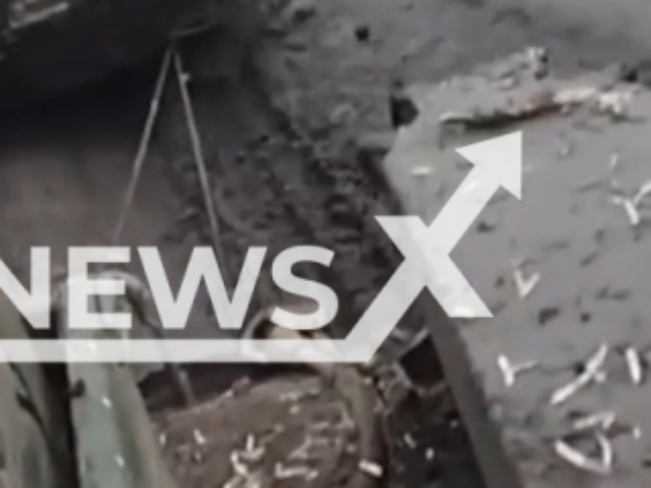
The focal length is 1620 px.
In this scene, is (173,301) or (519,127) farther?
(173,301)

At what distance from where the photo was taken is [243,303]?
4.55 m

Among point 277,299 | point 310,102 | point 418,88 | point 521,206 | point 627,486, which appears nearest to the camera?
point 627,486

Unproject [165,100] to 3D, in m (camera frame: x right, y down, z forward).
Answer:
(-0.59, -0.53, 5.96)

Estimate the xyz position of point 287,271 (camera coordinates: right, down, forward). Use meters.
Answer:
(-0.11, 0.08, 4.60)

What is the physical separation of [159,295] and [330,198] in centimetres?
59

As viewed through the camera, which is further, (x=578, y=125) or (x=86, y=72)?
(x=86, y=72)

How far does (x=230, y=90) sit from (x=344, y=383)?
2.52m

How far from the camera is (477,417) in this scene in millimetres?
2521

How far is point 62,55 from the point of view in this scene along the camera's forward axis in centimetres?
575

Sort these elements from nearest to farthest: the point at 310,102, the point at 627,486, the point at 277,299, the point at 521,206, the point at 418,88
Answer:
the point at 627,486 < the point at 521,206 < the point at 418,88 < the point at 277,299 < the point at 310,102

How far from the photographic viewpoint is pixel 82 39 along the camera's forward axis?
568 cm

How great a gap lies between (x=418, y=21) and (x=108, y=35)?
3.64 feet

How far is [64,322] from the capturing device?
124 inches

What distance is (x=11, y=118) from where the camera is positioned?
630 centimetres

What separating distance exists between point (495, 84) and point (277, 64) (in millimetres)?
2411

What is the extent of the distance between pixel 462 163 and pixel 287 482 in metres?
0.73

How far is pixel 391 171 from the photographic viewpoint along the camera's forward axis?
10.8 feet

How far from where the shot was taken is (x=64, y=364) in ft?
10.1

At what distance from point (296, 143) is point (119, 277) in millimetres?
1922

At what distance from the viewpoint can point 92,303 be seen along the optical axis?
323 cm

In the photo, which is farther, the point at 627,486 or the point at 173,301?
the point at 173,301

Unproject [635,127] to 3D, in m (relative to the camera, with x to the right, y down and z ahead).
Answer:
(0.61, -0.23, 3.23)
